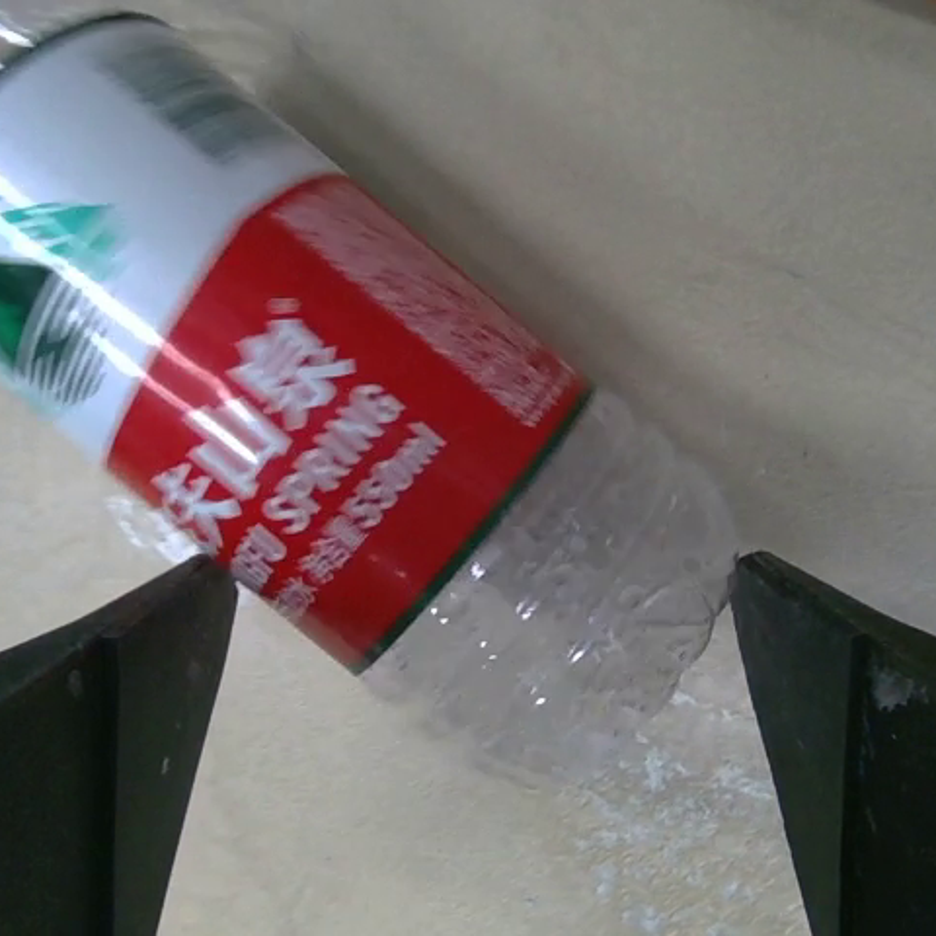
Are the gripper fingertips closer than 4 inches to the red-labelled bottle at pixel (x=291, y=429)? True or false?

True

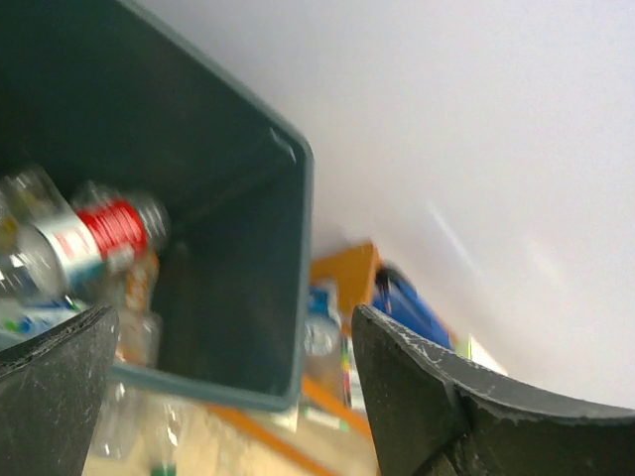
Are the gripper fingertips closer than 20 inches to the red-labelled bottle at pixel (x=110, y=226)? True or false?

True

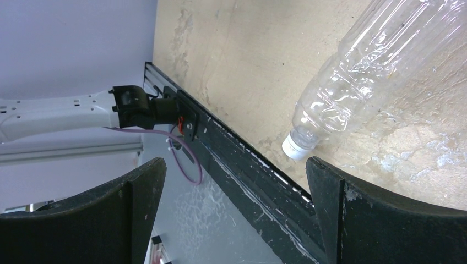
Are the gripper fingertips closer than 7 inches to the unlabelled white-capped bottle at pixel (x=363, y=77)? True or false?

True

